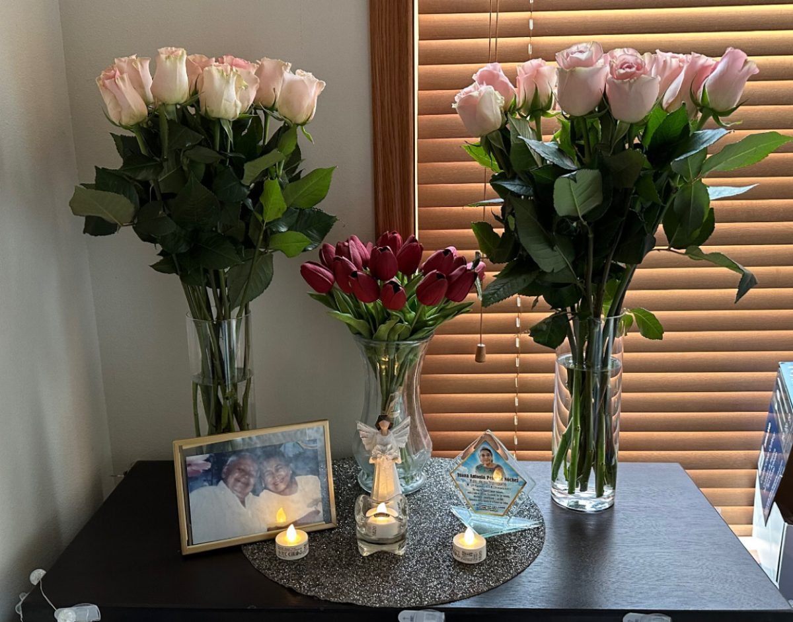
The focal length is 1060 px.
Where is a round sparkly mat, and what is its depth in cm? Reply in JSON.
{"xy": [407, 570], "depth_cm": 124.0}
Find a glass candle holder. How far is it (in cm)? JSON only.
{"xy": [381, 524], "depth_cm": 125.7}
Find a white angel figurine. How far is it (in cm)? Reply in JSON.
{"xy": [384, 455], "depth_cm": 129.2}
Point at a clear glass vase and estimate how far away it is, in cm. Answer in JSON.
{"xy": [587, 414], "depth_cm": 132.6}
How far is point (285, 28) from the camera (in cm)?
141.5
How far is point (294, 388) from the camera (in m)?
1.530
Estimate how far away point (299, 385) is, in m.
1.528
